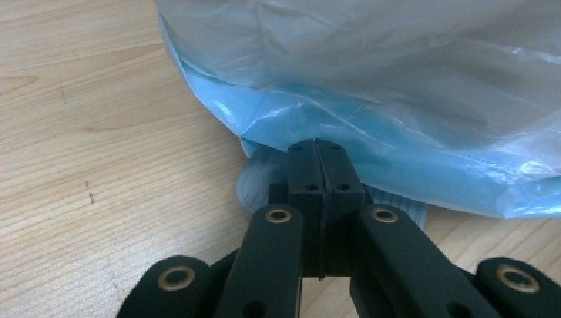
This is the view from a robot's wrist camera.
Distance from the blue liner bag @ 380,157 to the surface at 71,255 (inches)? About 4.7 inches.
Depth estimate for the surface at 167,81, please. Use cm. About 17.2 centimeters.
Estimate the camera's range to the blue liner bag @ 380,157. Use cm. About 11.0 centimeters.
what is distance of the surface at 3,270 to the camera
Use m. About 0.111 meters.
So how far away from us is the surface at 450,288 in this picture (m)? About 0.049 meters.
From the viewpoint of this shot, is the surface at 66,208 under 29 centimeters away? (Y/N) Y.
